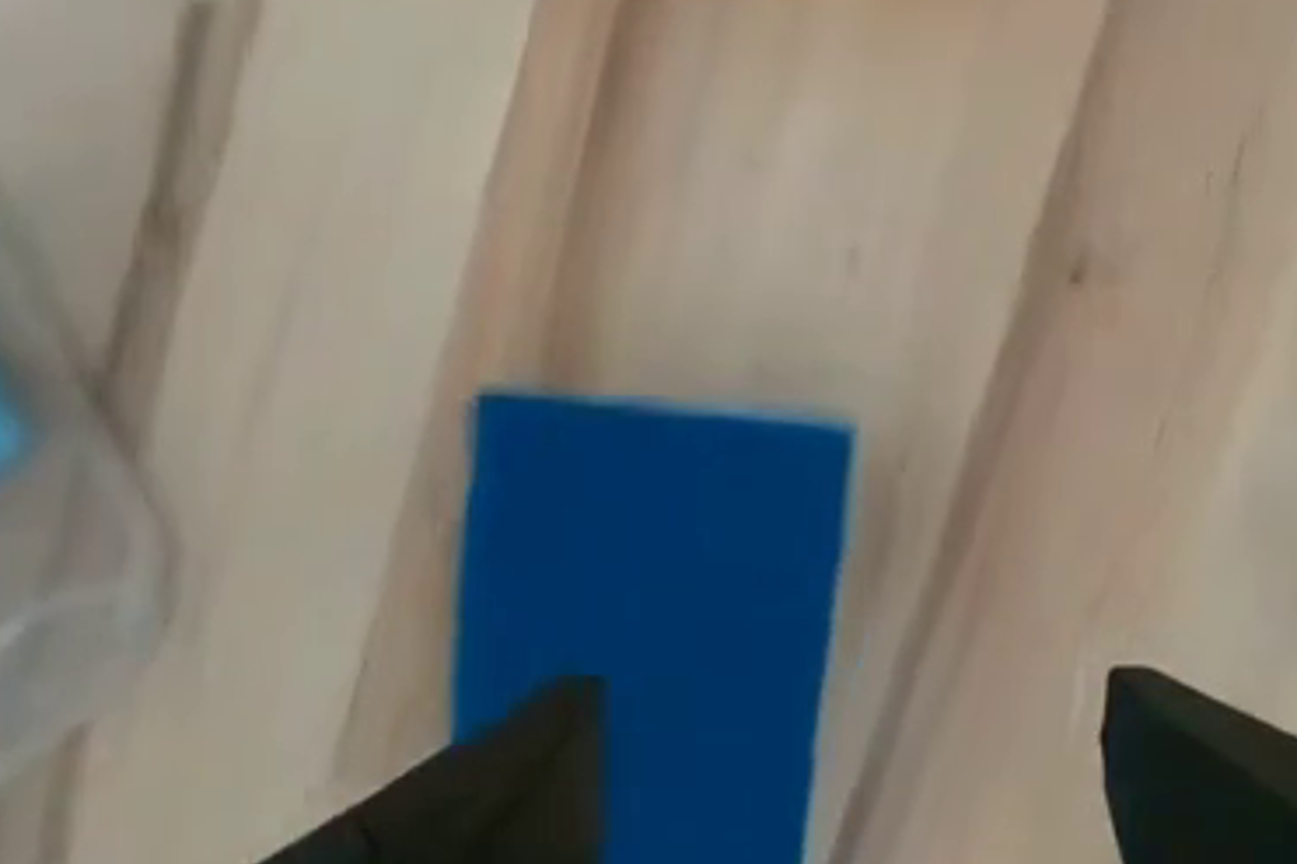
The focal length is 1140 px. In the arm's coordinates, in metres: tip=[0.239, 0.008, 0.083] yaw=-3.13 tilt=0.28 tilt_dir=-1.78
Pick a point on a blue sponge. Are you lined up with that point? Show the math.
Blue sponge: pixel (655, 519)
Going straight down, the gripper lands at: (790, 607)
Gap right in the picture ≈ -0.023 m
Gap up in the picture ≈ 0.015 m
Picture right, in the arm's axes = (cos(yaw), sin(yaw)) = (cos(-3.13), sin(-3.13)) = (-1.000, -0.012)
Picture up, in the arm's axes = (-sin(yaw), cos(yaw)) = (0.012, -1.000)
Move = gap right × picture right + gap up × picture up = -0.023 × (-1.000, -0.012) + 0.015 × (0.012, -1.000) = (0.023, -0.015) m
Goal = tip + move = (0.239, 0.008) + (0.023, -0.015) = (0.262, -0.007) m
Length of the move = √(0.023² + (-0.015)²) = 0.027 m
Lined up (within 0.02 m)? 0.027 ≥ 0.02, so no
